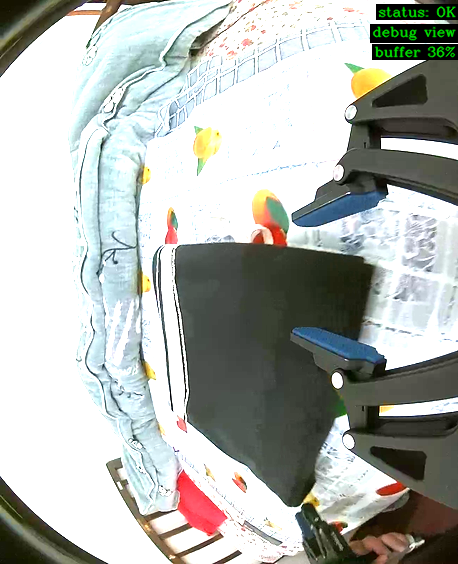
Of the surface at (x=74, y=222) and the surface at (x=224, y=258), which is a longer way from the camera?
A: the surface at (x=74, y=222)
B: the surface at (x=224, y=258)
A
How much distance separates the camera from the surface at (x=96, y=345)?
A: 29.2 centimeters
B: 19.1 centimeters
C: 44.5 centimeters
C
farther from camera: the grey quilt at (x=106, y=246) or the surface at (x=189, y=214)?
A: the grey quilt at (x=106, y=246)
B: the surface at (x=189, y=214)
A
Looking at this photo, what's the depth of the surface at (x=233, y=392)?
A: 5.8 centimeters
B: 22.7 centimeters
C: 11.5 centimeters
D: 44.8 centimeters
B
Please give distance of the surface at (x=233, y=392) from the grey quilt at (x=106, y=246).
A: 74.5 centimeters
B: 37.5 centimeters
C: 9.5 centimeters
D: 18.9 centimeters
B
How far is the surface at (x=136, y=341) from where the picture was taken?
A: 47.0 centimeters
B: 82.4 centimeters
A
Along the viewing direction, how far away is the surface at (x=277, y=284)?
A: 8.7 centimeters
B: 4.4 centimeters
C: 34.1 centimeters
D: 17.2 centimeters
D
